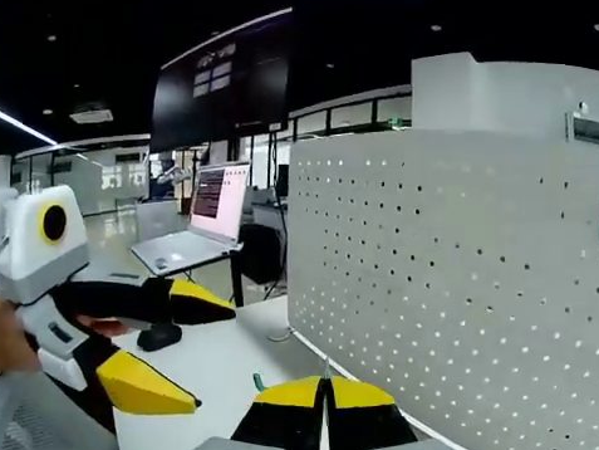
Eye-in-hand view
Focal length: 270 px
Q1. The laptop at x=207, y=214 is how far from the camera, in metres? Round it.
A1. 0.9

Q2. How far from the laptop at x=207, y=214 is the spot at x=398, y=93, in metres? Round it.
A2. 3.6

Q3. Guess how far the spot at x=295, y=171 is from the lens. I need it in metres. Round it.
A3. 0.5

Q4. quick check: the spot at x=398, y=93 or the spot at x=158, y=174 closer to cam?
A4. spot at x=398, y=93

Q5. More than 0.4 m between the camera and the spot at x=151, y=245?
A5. yes

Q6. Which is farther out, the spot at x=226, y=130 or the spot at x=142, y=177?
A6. spot at x=142, y=177

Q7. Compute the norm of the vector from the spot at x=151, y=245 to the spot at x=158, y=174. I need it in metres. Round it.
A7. 4.7

